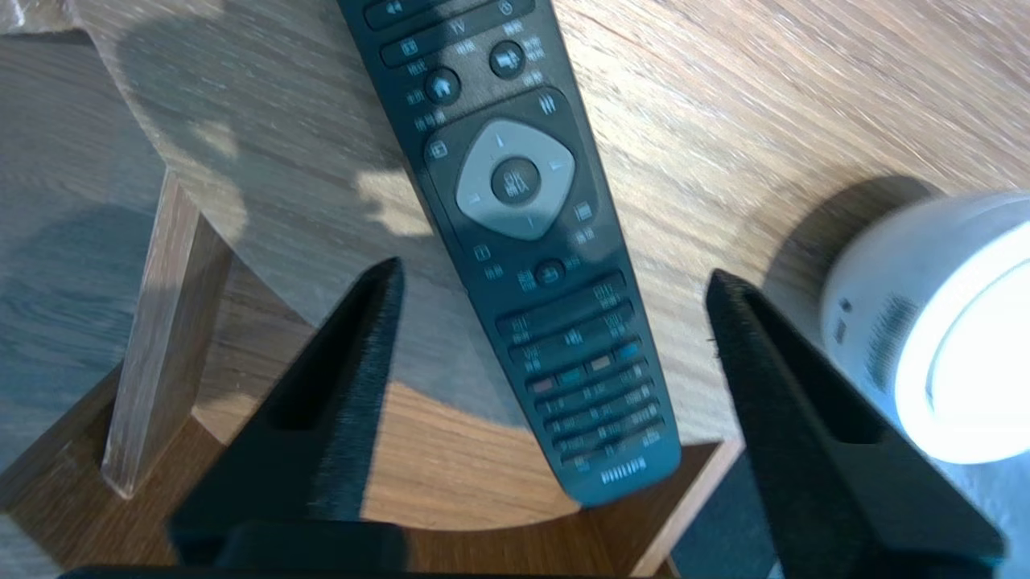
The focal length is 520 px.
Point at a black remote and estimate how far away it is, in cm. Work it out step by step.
Position in the image: (515, 242)
Edges: (452, 260), (610, 194)
Apparent span = sqrt((610 - 452)^2 + (260 - 194)^2) = 171 px
Physical span: about 4.8 cm
Depth = focal length * physical span / apparent span = 520 * 4.8 / 171 = 14.6 cm
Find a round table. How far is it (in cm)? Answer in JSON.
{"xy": [723, 97], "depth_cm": 16.3}
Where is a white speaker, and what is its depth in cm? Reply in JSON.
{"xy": [925, 321], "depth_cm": 13.0}
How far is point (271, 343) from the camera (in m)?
0.27
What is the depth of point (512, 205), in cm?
14.2
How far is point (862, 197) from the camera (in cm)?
17.9
